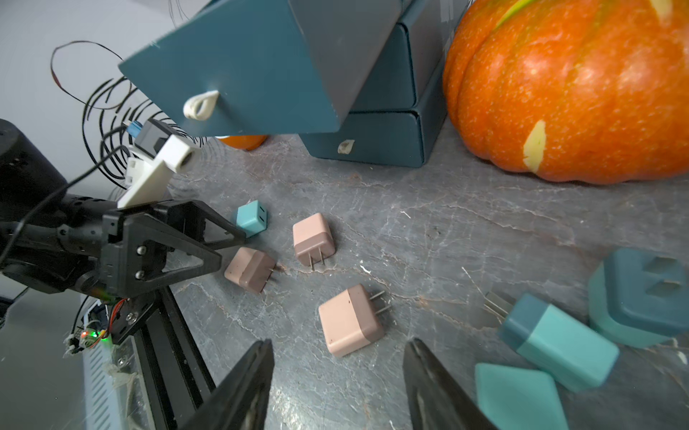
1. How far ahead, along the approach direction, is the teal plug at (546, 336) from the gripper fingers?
3.1 centimetres
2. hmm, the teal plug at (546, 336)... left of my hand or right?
right
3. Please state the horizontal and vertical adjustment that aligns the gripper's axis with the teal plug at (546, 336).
11.8 centimetres to the right; 3.1 centimetres down
